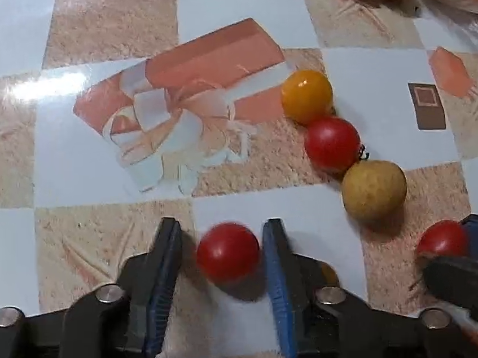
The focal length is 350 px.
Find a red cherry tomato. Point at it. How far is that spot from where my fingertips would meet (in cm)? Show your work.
Where the fingertips would meet: pixel (221, 229), depth ~ 13.1 cm
Red cherry tomato: pixel (229, 248), depth ~ 11.1 cm
Ahead = object depth - fingertip depth = 11.1 - 13.1 = -2.0 cm
Right of the fingertips ~ 0.3 cm
Down from the fingertips ~ 0.2 cm
Total distance = sqrt(ahead**2 + right**2 + down**2) = sqrt((-2.0)**2 + 0.3**2 + 0.2**2) = 2.0 cm
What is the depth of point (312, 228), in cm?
13.1
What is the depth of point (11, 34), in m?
0.153
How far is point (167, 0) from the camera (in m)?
0.163
